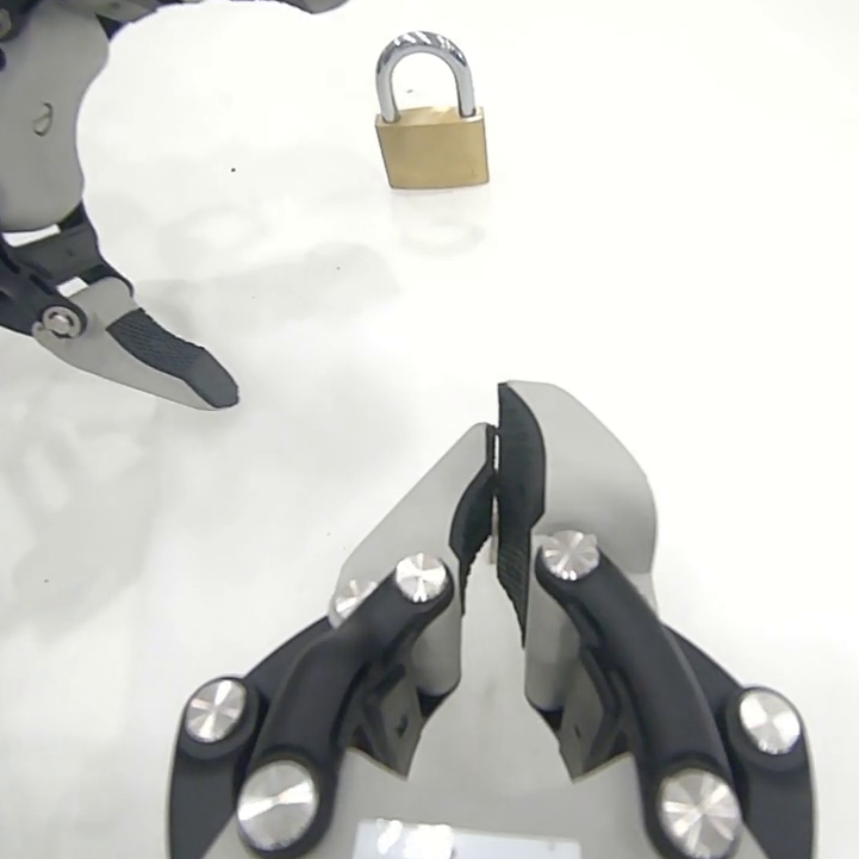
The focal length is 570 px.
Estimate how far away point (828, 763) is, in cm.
14.2
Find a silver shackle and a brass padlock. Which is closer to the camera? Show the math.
Silver shackle: at (419, 41), depth ≈ 20.2 cm
Brass padlock: at (425, 145), depth ≈ 23.7 cm
Comparison: 20.2 < 23.7
Closer to the camera: silver shackle
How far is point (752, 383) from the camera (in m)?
0.197
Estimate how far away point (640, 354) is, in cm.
20.5
